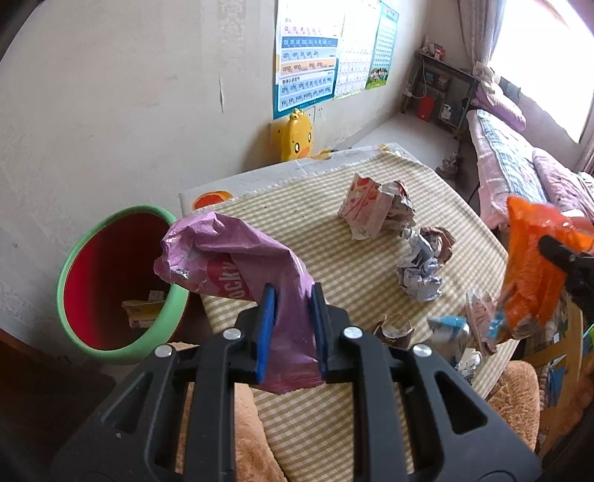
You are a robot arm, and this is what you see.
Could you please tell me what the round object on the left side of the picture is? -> A trash bin
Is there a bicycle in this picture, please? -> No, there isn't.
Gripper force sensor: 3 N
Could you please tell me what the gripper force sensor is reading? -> The gripper force sensor is reading 3 N.
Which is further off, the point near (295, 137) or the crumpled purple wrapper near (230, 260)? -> point near (295, 137)
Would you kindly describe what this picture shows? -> A gripper holds a purple wrapper above a table with a checked cloth and scattered crumpled wrappers, in a bedroom with a bin, wall calendars and a bed by a bright window.
